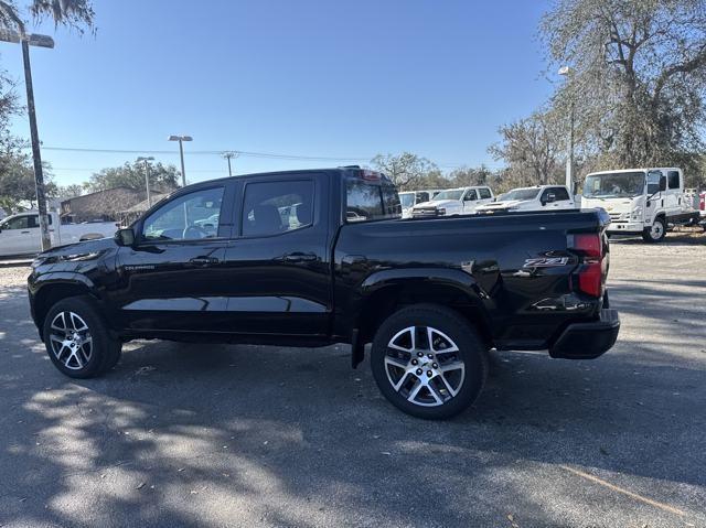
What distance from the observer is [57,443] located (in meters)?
3.79

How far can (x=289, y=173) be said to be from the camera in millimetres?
4383

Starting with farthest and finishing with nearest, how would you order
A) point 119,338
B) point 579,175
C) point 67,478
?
point 579,175 > point 119,338 > point 67,478

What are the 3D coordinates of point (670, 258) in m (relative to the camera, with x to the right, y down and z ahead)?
(7.89, -0.14, 13.10)

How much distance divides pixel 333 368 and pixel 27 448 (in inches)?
103

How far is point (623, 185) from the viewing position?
1658 cm

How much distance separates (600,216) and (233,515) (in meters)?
2.95

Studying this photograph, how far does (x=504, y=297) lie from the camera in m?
3.63

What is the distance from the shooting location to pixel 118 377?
205 inches

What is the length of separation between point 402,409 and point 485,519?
1312 mm

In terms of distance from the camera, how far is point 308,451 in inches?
139

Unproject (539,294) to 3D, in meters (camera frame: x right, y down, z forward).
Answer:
(1.26, 0.21, 3.55)

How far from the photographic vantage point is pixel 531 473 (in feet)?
10.3

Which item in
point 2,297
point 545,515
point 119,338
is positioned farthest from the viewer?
point 2,297

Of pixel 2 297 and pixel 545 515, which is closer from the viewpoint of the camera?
pixel 545 515

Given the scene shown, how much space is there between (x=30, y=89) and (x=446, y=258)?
51.8 ft

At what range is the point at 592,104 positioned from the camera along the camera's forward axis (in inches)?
804

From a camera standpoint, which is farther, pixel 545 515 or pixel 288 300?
pixel 288 300

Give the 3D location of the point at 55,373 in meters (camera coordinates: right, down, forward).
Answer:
(-3.05, 1.12, 5.41)

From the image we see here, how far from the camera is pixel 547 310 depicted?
3.56 metres

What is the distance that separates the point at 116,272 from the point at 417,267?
284 cm

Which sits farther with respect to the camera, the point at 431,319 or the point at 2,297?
the point at 2,297

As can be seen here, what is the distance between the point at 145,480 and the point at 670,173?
18390mm
